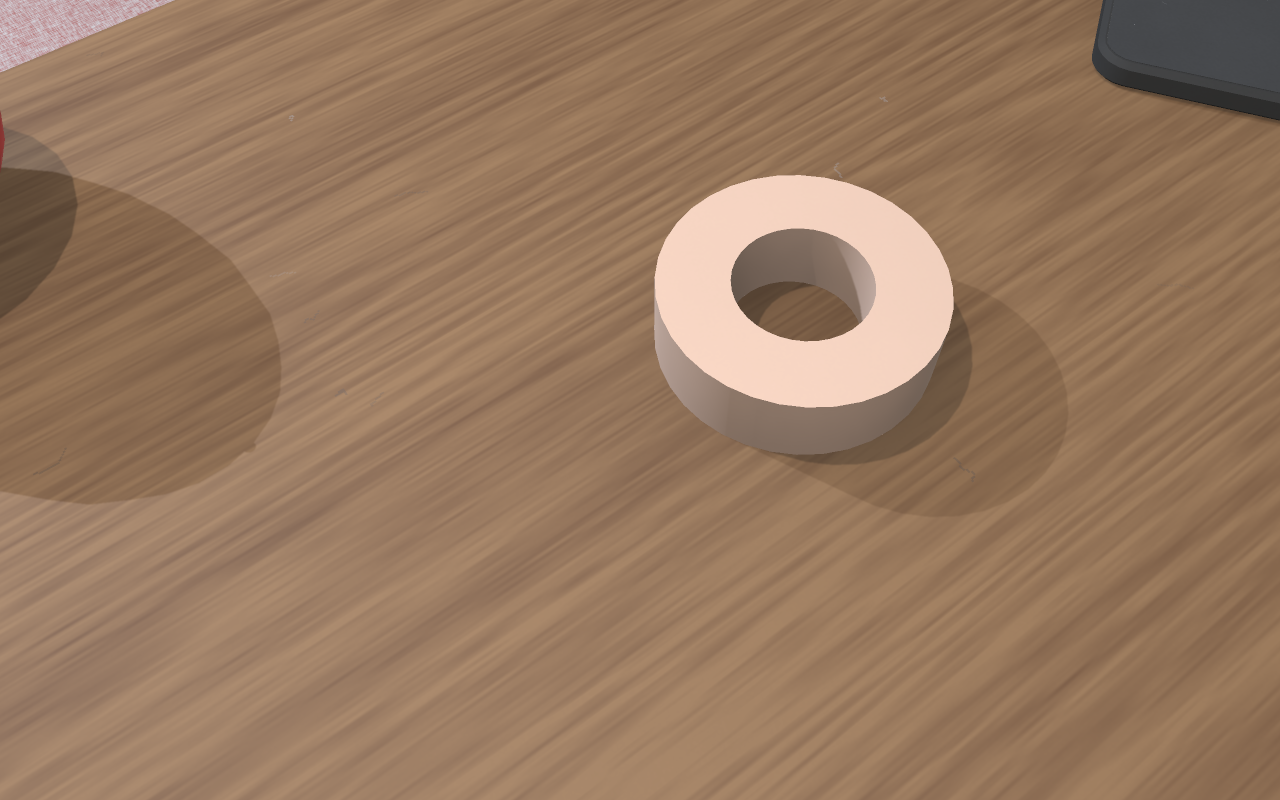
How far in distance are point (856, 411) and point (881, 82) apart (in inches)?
4.78

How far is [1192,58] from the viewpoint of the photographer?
0.304 meters

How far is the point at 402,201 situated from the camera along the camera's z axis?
28.8cm

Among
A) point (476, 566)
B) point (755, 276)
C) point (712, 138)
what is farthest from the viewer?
point (712, 138)

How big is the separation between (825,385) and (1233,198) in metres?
0.134

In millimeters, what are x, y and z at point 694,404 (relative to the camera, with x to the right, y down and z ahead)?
(12, 1, 248)

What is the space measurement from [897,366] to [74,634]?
0.175 metres

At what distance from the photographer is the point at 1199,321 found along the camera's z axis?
26.5 centimetres

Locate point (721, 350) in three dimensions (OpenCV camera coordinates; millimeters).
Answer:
(17, -10, 238)

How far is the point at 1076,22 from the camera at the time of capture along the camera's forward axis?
0.325 metres

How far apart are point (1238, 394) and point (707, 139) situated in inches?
5.63

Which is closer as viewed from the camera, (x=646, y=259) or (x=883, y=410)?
(x=883, y=410)

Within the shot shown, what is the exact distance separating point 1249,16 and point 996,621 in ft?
0.660

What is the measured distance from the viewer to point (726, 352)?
0.780 ft

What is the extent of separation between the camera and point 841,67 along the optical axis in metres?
0.315

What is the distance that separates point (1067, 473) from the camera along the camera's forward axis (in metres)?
0.243

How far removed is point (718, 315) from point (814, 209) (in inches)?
1.52

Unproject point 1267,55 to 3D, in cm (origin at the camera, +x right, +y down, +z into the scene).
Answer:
(17.0, -9.3, 30.4)

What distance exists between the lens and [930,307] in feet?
0.801

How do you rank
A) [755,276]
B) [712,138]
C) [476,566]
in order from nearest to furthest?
1. [476,566]
2. [755,276]
3. [712,138]

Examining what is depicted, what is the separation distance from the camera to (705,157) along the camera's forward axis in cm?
29.6

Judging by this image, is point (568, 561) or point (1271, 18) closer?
point (568, 561)

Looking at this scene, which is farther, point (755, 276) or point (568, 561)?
point (755, 276)
